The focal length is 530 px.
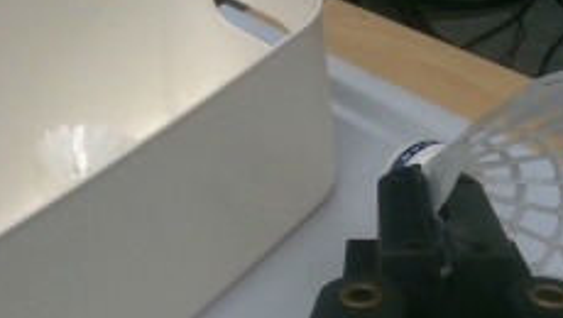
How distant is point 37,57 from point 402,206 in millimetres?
336

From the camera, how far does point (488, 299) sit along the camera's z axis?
2.86 inches

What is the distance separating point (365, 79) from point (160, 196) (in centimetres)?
25.7

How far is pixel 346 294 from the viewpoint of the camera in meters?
0.072

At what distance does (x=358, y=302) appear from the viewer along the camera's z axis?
7.0 centimetres

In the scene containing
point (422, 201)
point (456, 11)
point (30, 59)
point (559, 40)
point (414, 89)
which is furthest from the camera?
point (456, 11)

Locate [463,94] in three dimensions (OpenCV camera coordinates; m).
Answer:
(0.161, -0.057, 0.452)

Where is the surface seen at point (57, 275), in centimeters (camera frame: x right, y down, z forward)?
(-8.9, 4.8, 23.1)

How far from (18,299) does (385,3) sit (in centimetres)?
148.5

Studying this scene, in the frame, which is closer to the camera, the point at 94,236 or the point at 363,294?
the point at 363,294

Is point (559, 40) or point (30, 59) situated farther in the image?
point (559, 40)

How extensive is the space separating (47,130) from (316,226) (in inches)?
7.73

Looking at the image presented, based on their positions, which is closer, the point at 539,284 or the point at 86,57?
the point at 539,284

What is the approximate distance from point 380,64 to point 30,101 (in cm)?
28.5

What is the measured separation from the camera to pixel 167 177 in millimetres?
244

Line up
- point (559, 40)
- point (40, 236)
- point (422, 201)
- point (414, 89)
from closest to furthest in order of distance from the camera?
point (422, 201) → point (40, 236) → point (414, 89) → point (559, 40)

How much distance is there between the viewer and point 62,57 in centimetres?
38.0

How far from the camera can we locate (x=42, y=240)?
0.216m

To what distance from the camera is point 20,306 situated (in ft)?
0.749

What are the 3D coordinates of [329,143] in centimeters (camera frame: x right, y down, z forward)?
(3.1, -1.0, 33.0)

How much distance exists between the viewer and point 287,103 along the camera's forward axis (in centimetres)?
27.9

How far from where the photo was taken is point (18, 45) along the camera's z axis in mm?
360

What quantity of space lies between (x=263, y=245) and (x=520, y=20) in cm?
141.2
